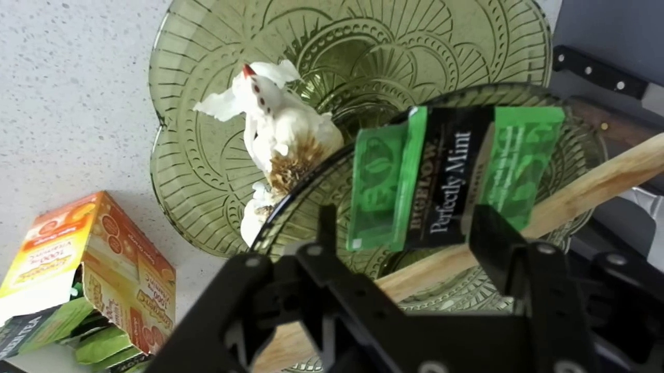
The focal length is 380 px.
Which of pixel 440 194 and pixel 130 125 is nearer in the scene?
pixel 440 194

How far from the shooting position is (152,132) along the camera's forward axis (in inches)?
13.80

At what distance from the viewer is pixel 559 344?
76mm

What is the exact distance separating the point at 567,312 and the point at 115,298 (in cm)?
32.6

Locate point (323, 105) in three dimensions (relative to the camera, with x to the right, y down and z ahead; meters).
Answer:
(-0.008, -0.058, 0.268)

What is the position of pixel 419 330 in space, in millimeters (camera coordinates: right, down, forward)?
(18, 30, 79)

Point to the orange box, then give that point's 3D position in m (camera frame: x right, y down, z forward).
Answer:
(129, 264), at (-0.190, 0.072, 0.353)

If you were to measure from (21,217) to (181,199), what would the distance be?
207 millimetres

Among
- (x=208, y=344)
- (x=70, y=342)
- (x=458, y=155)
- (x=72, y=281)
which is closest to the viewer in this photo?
(x=208, y=344)

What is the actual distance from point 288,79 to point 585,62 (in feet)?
1.067

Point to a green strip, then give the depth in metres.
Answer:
[381, 186], 0.157 metres

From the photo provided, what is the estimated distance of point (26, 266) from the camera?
1.004 feet

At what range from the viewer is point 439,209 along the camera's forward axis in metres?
0.165

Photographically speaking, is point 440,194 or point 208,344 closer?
point 208,344

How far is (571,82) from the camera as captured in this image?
0.408m

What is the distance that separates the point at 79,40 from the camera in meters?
0.293

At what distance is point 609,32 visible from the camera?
0.366 m

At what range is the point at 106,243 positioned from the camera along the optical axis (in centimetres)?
33.1

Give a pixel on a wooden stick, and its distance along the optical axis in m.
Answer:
(596, 186), 0.186 m

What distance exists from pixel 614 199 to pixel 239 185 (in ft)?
1.225
